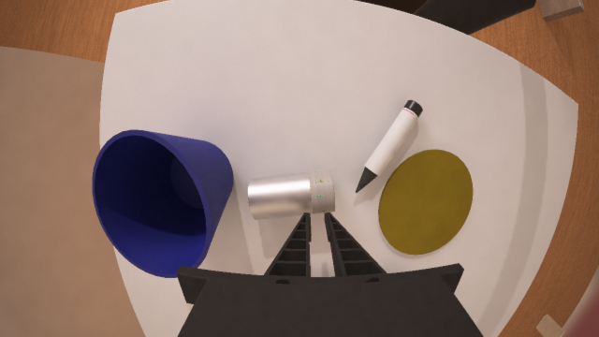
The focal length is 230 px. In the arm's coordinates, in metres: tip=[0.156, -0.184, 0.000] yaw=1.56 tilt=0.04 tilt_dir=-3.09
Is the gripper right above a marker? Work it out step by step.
Marker: pixel (390, 142)
Spot straight below the gripper: (316, 212)
Gap right in the image ≈ 0.056 m
Gap up in the image ≈ 0.050 m
Image right, in the arm's axes = (cos(yaw), sin(yaw)) = (cos(1.56), sin(1.56)) = (0.011, 1.000)
Image up, in the arm's axes = (-sin(yaw), cos(yaw)) = (-1.000, 0.011)
Move = gap right · image right + gap up · image up = 0.056 · (0.011, 1.000) + 0.050 · (-1.000, 0.011) = (-0.049, 0.057) m
Goal = tip + move = (0.156, -0.184) + (-0.049, 0.057) = (0.107, -0.127) m
Length of the move = √((-0.049)² + 0.057²) = 0.075 m
Lined up (within 0.02 m)? 0.075 ≥ 0.02, so no
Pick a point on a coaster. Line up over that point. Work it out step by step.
Coaster: pixel (425, 201)
Spot straight below the gripper: (316, 212)
Gap right in the image ≈ 0.101 m
Gap up in the image ≈ -0.003 m
Image right, in the arm's axes = (cos(yaw), sin(yaw)) = (cos(1.56), sin(1.56)) = (0.011, 1.000)
Image up, in the arm's axes = (-sin(yaw), cos(yaw)) = (-1.000, 0.011)
Move = gap right · image right + gap up · image up = 0.101 · (0.011, 1.000) + (-0.003) · (-1.000, 0.011) = (0.004, 0.101) m
Goal = tip + move = (0.156, -0.184) + (0.004, 0.101) = (0.160, -0.083) m
Length of the move = √(0.004² + 0.101²) = 0.101 m
Lined up already (within 0.02 m)? 0.101 ≥ 0.02, so no
